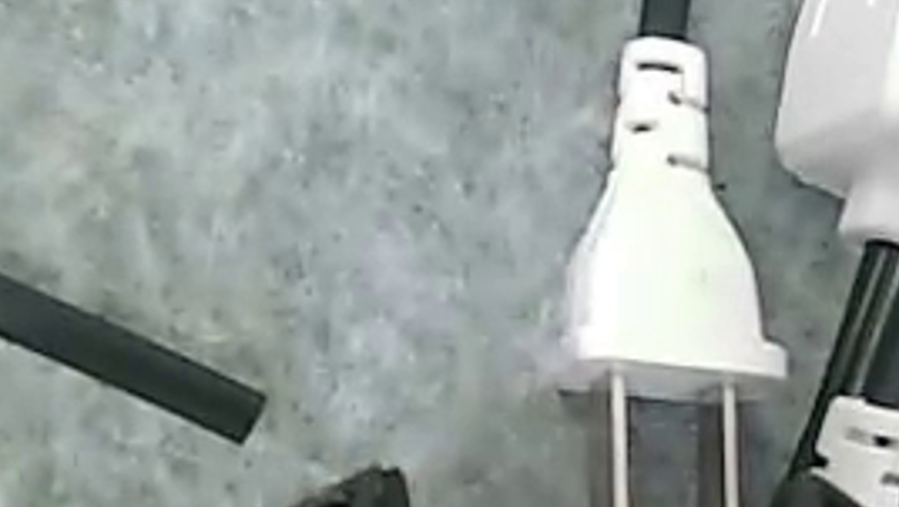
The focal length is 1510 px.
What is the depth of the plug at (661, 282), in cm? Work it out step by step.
Real span ≈ 2.0 cm
Edges: (565, 282), (756, 282)
Span in pixels = 756 − 565 = 191 px
Distance from the camera = focal length × real span / span in pixels = 1510 × 2.0 / 191 = 15.8 cm
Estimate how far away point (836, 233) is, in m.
0.167
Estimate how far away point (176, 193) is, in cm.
14.6
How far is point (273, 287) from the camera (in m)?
0.147
